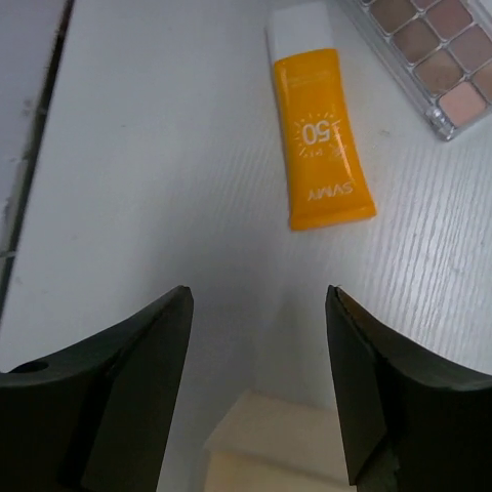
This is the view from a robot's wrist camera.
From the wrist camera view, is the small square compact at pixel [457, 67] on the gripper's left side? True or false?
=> False
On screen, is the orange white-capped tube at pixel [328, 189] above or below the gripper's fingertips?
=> Above
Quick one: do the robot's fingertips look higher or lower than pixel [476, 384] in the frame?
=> Higher
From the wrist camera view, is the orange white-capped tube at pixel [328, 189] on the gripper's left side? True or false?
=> False
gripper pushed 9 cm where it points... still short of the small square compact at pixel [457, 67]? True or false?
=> True
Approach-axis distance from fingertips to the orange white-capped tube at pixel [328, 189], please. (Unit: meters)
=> 0.075 m
